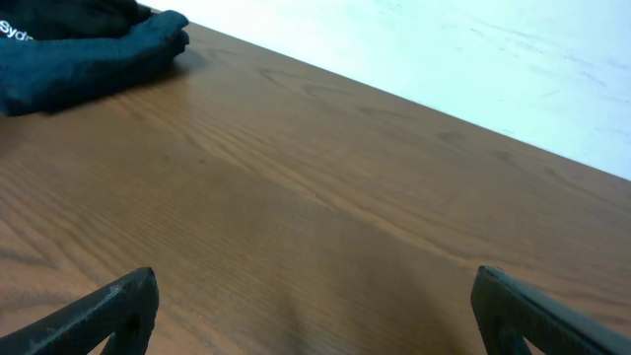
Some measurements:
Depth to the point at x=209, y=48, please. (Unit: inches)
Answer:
Approximately 23.8 inches.
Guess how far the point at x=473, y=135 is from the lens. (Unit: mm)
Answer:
Approximately 533 millimetres.
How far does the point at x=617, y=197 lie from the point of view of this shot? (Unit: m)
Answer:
Approximately 0.466 metres.
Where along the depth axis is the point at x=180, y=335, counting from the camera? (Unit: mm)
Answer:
Approximately 218 millimetres.
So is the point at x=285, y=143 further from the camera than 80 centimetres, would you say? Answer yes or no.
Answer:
No.
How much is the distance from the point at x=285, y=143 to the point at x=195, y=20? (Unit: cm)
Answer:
Approximately 46.8 centimetres.
